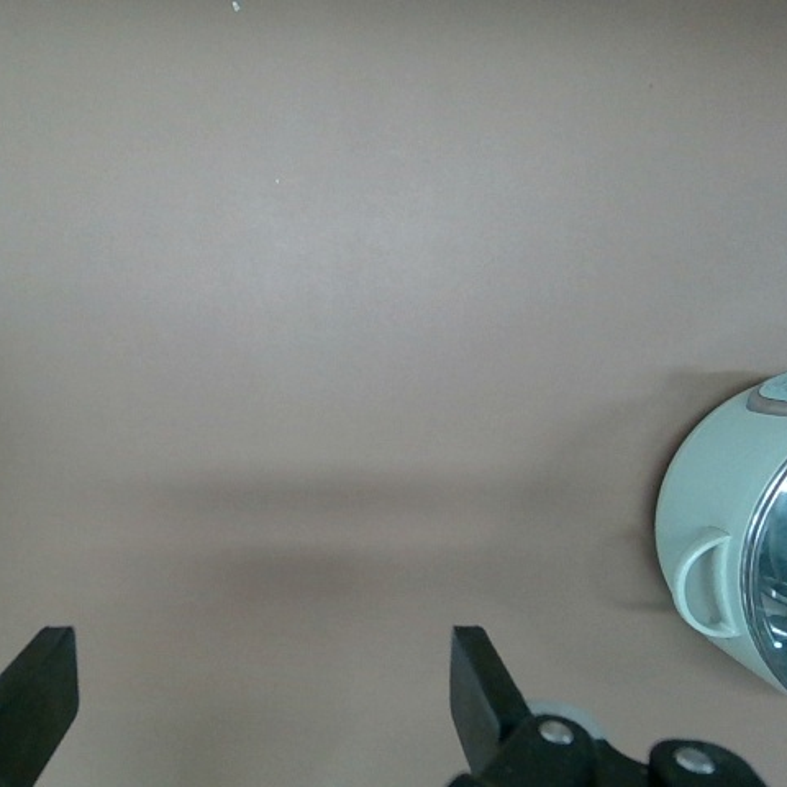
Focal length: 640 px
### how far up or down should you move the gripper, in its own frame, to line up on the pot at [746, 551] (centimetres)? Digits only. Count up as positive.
-6.2

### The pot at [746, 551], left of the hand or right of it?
right

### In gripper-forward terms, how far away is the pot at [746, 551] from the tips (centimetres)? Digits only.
25.6

